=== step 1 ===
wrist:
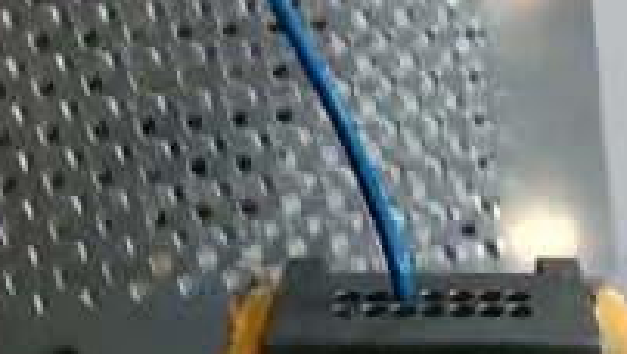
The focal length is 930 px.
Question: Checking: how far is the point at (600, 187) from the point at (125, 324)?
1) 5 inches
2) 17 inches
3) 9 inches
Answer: 3)

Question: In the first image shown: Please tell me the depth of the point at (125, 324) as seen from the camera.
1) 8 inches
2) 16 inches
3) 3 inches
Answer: 2)

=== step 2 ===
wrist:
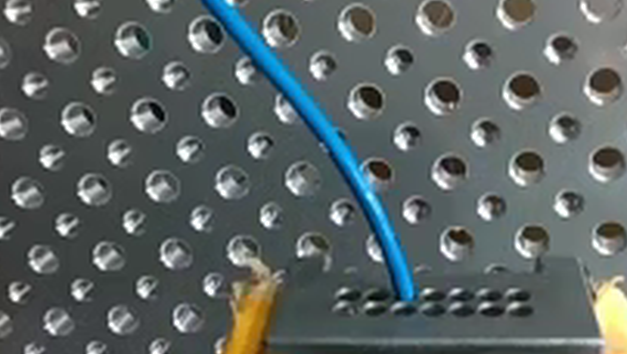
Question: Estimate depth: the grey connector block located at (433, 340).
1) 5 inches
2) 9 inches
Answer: 1)

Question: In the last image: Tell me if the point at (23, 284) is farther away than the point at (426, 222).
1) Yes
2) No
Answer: 1)

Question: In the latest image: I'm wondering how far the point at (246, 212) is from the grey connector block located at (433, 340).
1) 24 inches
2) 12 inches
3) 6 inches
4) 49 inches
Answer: 3)

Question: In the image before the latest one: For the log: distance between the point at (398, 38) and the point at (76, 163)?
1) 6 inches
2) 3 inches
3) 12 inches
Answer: 1)

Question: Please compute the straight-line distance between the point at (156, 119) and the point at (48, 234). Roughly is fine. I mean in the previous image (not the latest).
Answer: 3 inches

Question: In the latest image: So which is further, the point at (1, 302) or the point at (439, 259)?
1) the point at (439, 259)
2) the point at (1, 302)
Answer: 2)

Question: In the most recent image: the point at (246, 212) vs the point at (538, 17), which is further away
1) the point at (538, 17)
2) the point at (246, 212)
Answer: 2)

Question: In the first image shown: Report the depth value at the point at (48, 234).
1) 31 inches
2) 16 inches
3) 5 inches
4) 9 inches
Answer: 2)

